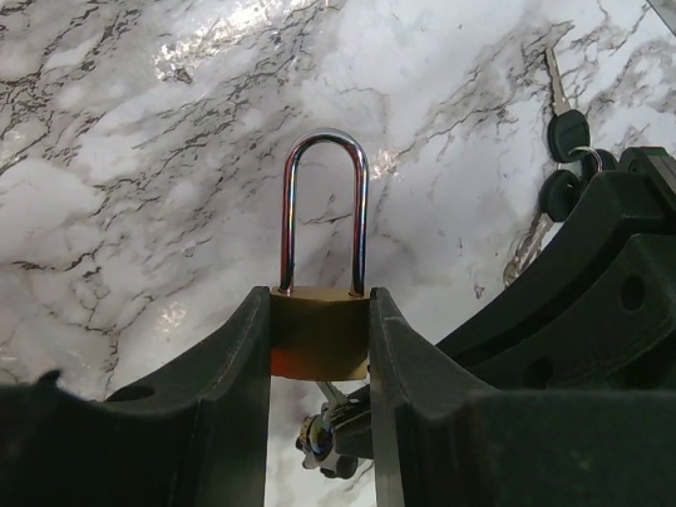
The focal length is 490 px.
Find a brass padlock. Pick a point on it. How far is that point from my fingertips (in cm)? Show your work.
Where the fingertips would meet: at (323, 298), depth: about 14.9 cm
Brass padlock: at (320, 324), depth: about 14.1 cm
Ahead = object depth - fingertip depth = 14.1 - 14.9 = -0.8 cm
Right of the fingertips: about -0.1 cm
Down from the fingertips: about 0.6 cm
Straight-line distance = sqrt(ahead^2 + right^2 + down^2) = sqrt((-0.8)^2 + (-0.1)^2 + 0.6^2) = 1.0 cm
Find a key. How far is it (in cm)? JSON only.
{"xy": [568, 129], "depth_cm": 27.1}
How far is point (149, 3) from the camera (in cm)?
18.2
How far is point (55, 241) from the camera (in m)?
0.183
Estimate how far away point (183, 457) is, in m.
0.054
